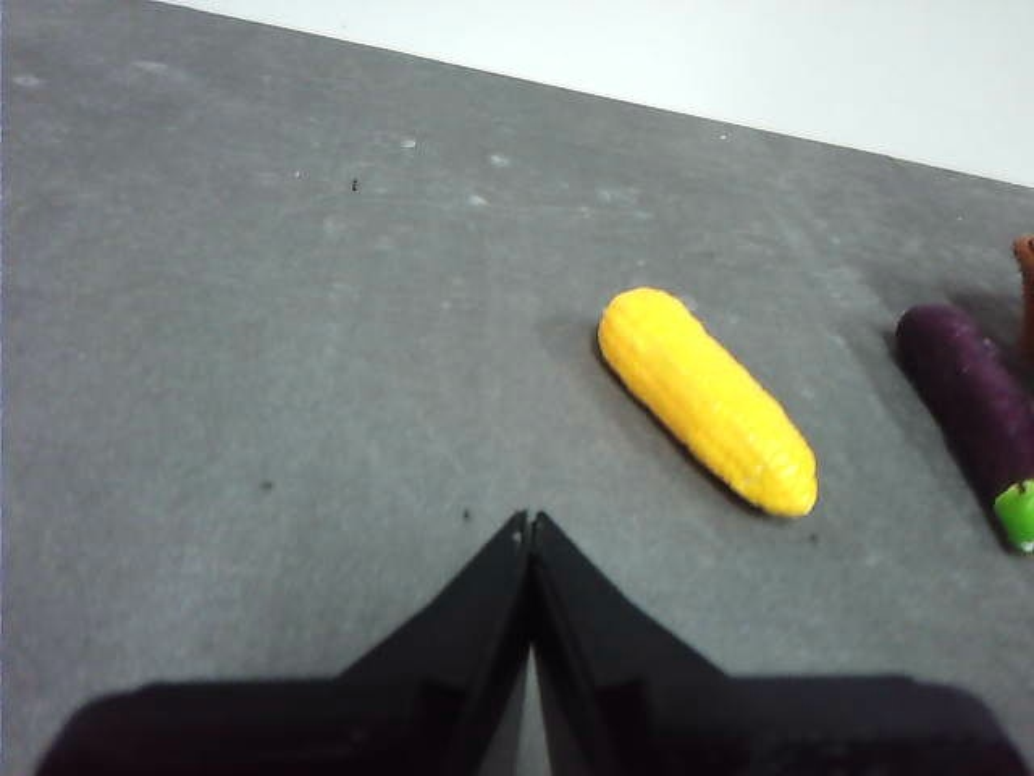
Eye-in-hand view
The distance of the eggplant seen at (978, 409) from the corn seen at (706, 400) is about 16.0 cm.
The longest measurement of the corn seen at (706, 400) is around 13.3 cm.
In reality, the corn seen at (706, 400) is 4.5 cm wide.
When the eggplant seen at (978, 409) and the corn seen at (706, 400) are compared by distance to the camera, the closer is the corn.
